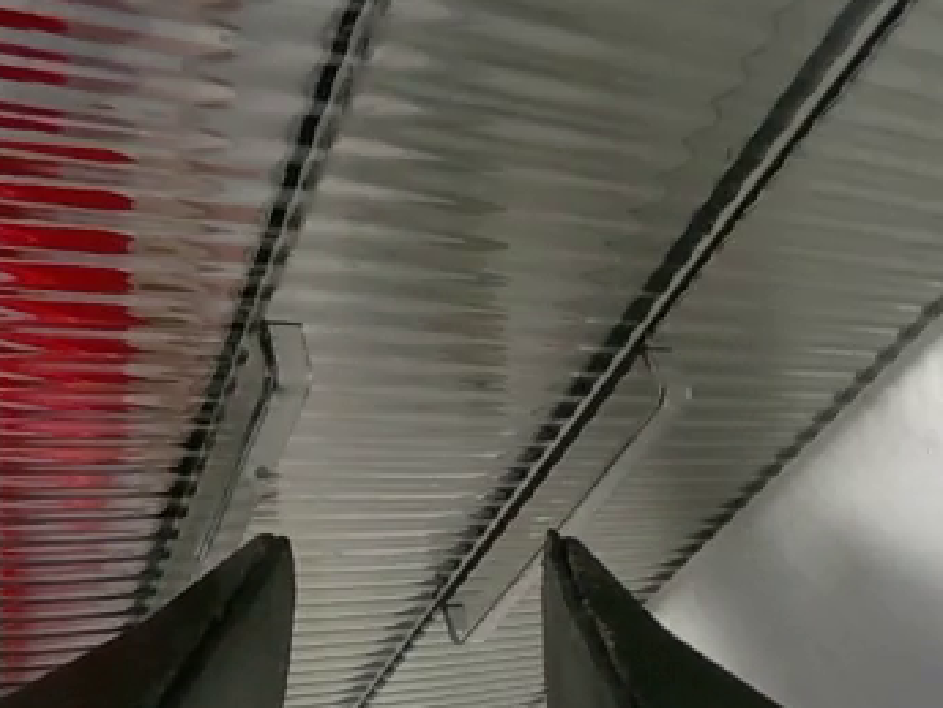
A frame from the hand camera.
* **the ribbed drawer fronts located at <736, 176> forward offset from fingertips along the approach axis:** 1.9 cm.
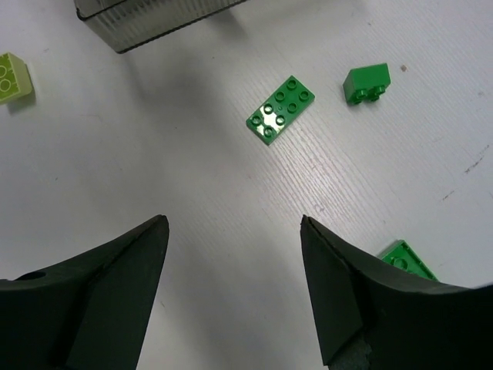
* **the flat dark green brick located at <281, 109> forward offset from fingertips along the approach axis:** 16.0 cm.
